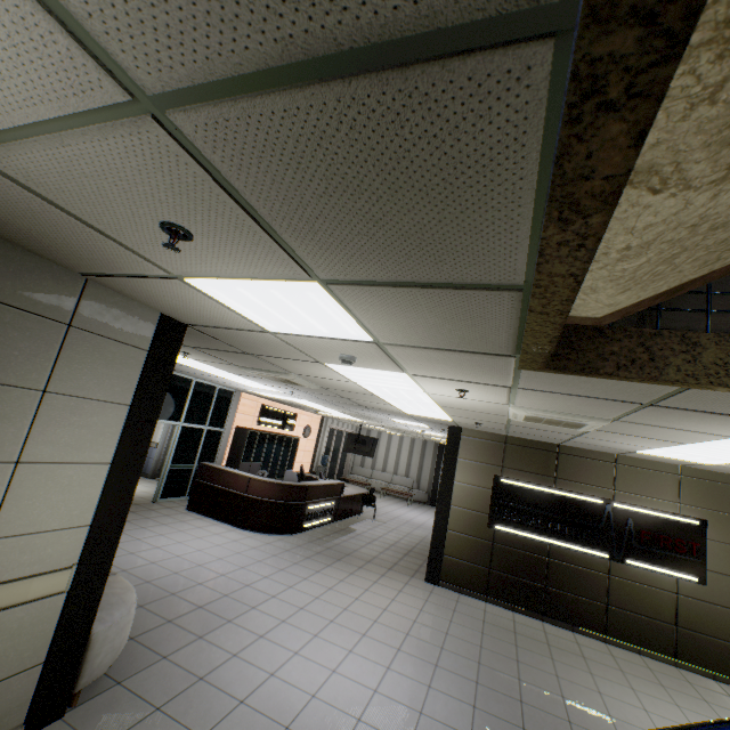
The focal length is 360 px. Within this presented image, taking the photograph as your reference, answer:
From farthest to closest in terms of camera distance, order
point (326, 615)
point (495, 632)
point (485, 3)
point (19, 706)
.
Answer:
point (495, 632) → point (326, 615) → point (19, 706) → point (485, 3)

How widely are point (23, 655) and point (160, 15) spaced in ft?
12.8

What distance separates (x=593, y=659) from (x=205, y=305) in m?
7.53

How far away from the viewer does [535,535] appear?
7148 mm

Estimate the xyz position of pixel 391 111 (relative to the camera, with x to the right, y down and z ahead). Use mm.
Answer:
(61, -582, 837)

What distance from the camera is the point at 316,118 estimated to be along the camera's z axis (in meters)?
0.90

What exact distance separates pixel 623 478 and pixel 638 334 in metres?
6.32

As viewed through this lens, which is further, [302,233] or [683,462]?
[683,462]

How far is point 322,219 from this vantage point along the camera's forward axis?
52.0 inches

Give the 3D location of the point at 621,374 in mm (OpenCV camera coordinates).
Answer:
(1473, 56, 2100)

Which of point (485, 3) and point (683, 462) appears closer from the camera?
point (485, 3)

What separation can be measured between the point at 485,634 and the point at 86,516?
5888mm

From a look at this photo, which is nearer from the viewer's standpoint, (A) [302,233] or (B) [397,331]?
(A) [302,233]

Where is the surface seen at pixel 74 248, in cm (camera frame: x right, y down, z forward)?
(-168, -68, 212)

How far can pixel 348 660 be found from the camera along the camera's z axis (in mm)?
4355

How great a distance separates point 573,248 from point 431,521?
15229mm

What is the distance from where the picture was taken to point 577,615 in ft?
21.8

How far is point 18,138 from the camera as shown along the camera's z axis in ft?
4.07

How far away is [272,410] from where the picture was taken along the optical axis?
43.7ft

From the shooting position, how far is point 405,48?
0.71 meters

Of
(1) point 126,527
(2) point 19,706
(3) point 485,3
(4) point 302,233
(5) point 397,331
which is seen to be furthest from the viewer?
(1) point 126,527

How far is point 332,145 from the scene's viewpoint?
97cm

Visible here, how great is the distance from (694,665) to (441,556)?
4234mm
